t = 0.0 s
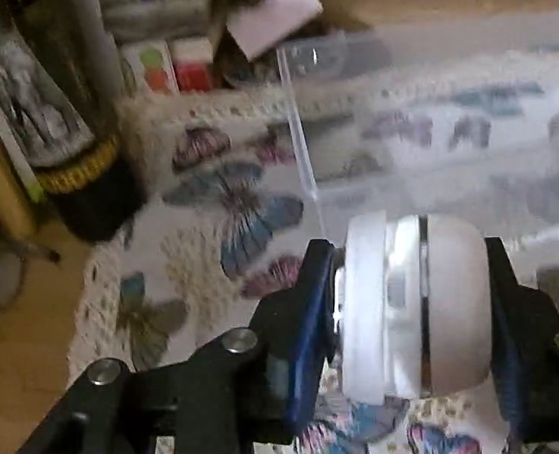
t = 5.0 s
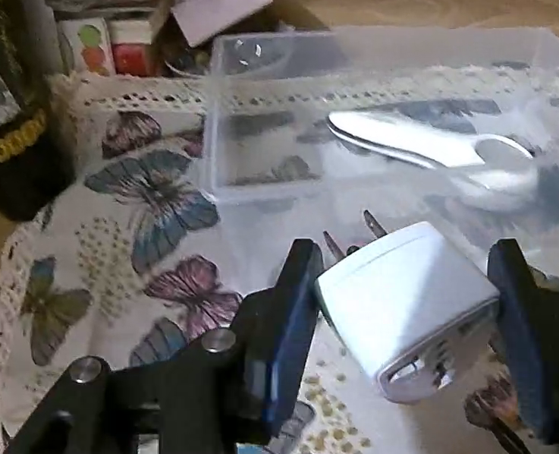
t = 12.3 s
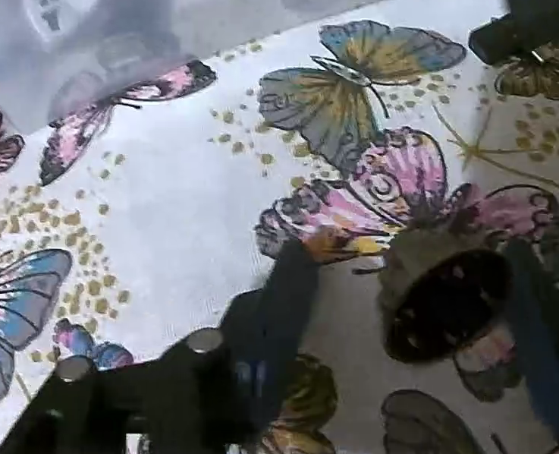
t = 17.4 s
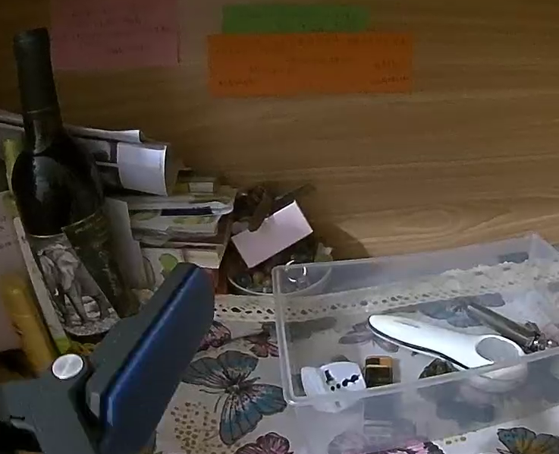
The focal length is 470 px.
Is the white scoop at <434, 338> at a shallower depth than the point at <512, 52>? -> Yep
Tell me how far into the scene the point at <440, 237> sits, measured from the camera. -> 0.528 m
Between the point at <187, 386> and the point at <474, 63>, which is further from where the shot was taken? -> The point at <474, 63>
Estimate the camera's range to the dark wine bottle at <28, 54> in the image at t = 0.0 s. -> 0.222 m
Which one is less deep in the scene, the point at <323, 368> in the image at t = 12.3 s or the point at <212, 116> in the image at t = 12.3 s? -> The point at <323, 368> in the image at t = 12.3 s
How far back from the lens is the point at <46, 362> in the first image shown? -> 0.258 m
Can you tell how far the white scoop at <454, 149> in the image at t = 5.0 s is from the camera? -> 0.261 m
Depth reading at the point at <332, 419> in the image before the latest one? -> 0.111 m
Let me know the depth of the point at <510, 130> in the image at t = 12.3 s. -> 0.136 m
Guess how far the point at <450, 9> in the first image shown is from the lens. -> 0.402 m
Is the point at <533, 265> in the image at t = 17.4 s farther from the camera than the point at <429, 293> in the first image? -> Yep
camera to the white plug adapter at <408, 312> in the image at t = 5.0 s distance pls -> 0.095 m
